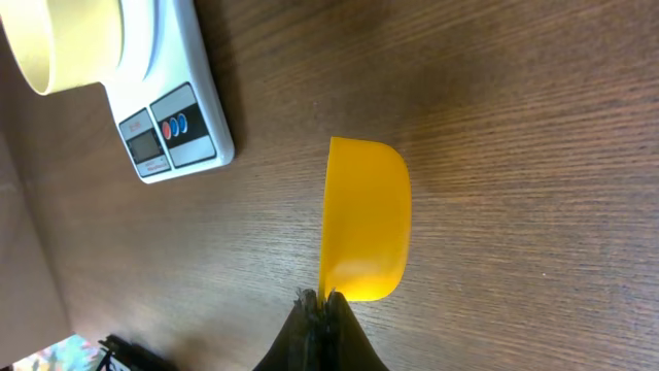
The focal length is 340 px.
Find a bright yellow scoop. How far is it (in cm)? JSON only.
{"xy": [367, 212], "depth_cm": 10.7}
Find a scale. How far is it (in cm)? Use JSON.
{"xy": [166, 107], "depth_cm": 25.9}
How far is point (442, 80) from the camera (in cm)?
14.9
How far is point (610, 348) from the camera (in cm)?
13.3
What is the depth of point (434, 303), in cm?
17.7
